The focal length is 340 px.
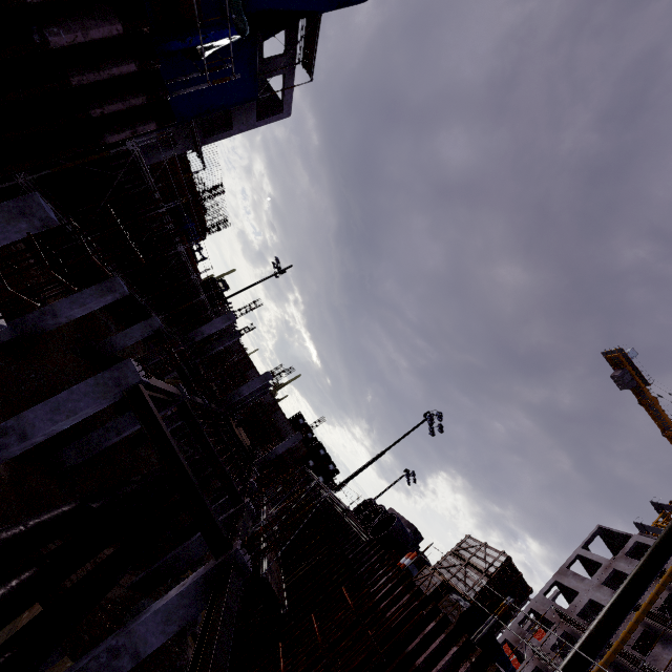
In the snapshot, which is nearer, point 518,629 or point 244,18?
point 244,18

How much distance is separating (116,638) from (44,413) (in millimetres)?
4820

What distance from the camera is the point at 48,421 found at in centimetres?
732

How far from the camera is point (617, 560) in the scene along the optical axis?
33438 mm

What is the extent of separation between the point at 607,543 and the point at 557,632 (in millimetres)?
13458

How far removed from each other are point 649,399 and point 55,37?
225 ft

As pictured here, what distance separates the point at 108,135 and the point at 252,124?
72.2 ft

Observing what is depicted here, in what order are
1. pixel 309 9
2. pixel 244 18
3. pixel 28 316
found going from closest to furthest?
pixel 244 18 → pixel 28 316 → pixel 309 9

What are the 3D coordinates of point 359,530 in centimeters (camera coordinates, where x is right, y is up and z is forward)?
(106, -873, 1506)

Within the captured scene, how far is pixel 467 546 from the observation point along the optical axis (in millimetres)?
11688

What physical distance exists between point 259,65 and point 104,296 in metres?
17.2

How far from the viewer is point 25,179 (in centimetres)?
1177

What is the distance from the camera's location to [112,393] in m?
7.71

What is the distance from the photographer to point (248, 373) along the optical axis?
178 feet

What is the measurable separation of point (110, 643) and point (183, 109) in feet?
71.9

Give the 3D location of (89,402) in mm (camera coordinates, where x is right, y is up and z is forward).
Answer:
(-5548, -1502, 7570)

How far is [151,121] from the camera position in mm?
5750

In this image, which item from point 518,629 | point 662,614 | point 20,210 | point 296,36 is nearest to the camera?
point 20,210

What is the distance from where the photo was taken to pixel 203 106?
18.7 meters

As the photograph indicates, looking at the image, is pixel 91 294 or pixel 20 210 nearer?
pixel 20 210

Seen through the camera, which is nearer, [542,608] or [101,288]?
[101,288]

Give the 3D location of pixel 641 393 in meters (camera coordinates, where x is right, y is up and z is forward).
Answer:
(46.04, -8.64, 50.72)

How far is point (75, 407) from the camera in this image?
7484 mm
